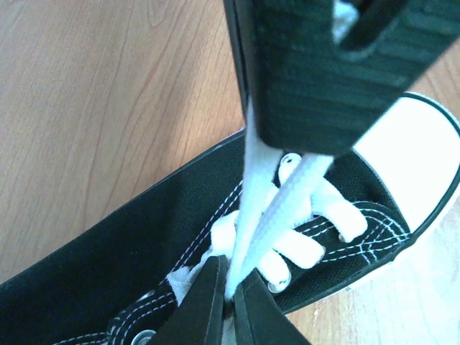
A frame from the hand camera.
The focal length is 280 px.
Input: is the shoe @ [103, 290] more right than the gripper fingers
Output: no
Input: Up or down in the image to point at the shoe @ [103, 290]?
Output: Camera frame says down.
